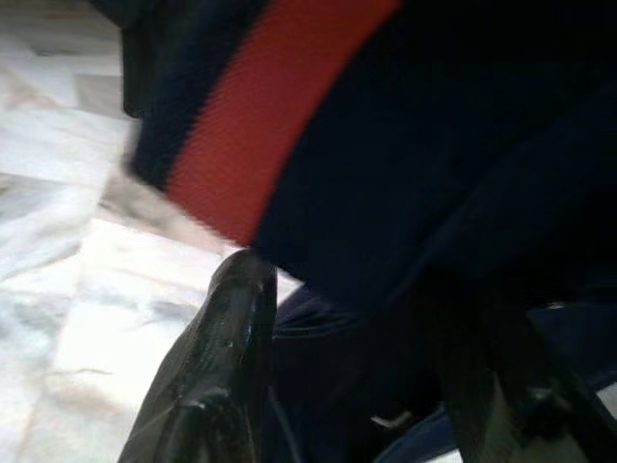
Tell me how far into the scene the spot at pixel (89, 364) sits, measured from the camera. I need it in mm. 700
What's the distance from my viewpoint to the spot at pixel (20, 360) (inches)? 26.4
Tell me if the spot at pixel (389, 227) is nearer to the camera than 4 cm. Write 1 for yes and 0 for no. 0
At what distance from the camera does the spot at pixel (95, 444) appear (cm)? 62.9
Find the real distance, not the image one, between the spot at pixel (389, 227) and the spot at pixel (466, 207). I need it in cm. 1.5
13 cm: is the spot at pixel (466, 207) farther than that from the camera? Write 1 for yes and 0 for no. 0
